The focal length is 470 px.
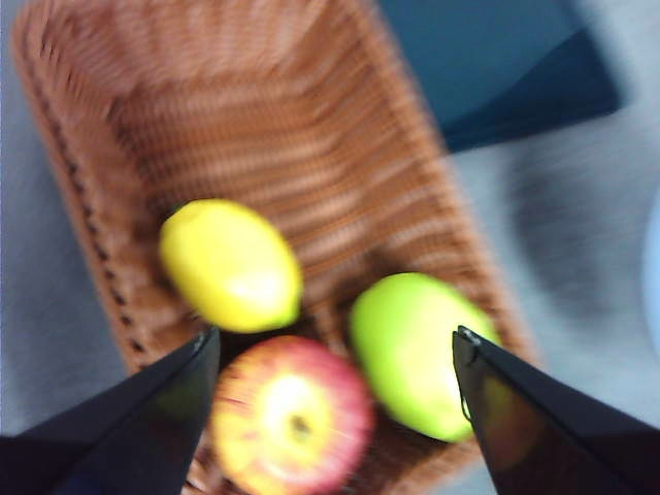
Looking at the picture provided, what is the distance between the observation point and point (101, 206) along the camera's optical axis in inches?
8.48

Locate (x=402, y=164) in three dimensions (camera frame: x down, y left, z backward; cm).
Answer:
(-5.2, -4.1, -29.2)

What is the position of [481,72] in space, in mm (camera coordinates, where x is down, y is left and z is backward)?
(-146, -119, -392)

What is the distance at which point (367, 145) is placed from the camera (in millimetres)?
309

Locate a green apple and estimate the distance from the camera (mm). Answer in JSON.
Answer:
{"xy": [411, 350], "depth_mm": 231}

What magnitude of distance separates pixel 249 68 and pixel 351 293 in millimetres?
166

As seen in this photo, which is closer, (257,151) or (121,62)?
(121,62)

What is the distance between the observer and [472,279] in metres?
0.279

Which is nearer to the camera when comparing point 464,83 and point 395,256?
point 395,256

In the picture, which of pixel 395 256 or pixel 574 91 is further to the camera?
pixel 574 91

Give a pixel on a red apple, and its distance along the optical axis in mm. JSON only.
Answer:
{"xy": [292, 414], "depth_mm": 207}

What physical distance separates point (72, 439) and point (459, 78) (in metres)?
0.379

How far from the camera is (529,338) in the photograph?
13.68 inches

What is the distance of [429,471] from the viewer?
234 millimetres

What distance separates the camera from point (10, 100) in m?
0.276

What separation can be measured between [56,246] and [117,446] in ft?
0.732

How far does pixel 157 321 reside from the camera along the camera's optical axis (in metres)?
0.219

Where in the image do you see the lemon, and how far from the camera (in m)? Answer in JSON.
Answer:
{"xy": [230, 265], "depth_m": 0.229}

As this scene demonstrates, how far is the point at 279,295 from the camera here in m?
0.236

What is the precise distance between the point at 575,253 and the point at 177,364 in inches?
14.06
